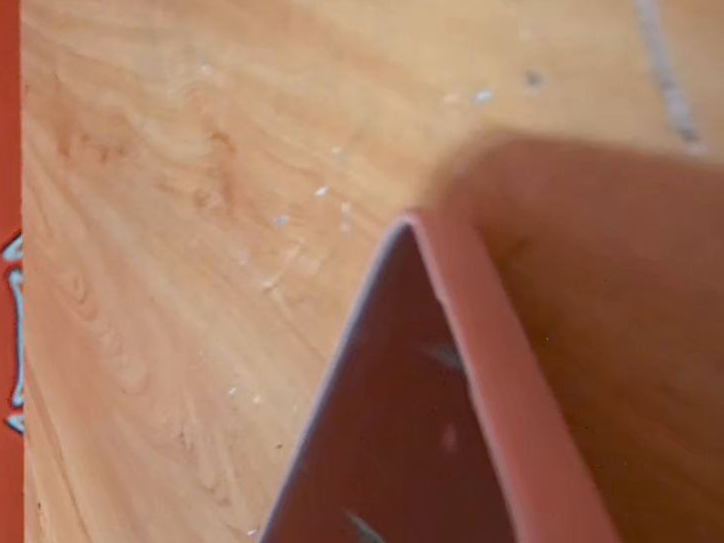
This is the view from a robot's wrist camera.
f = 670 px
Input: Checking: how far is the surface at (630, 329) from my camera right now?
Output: around 8.8 cm
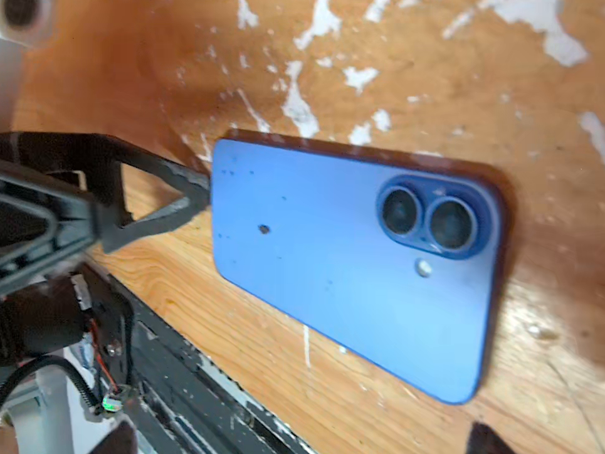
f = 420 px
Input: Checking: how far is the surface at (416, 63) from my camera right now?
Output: around 13.7 cm
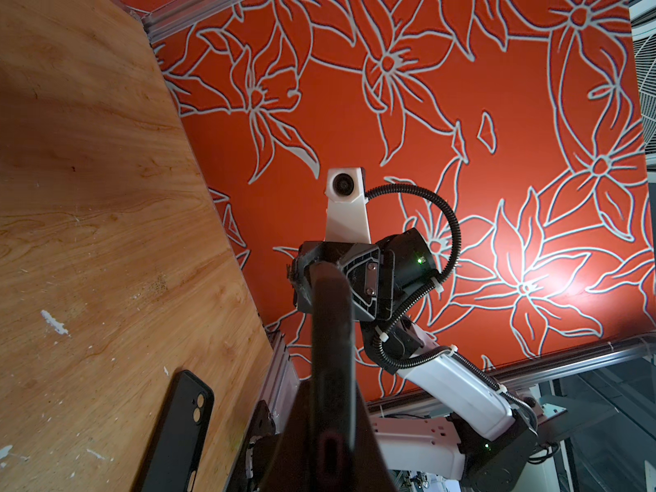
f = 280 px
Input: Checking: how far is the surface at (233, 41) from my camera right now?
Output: around 59.4 cm
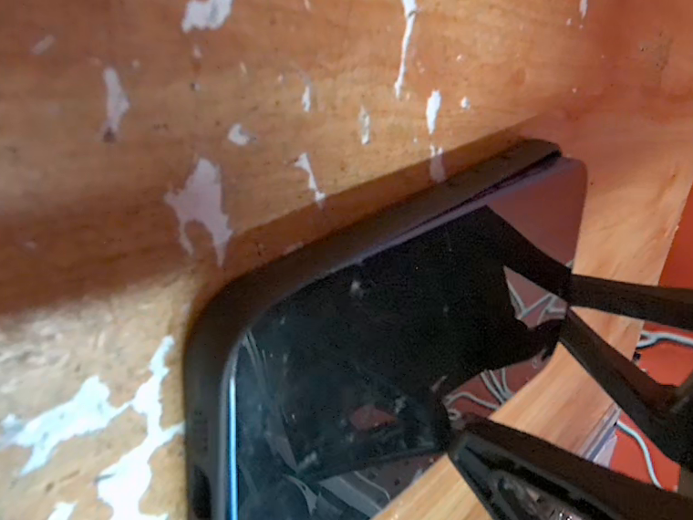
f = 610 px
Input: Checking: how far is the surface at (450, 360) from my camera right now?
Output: around 16.8 cm
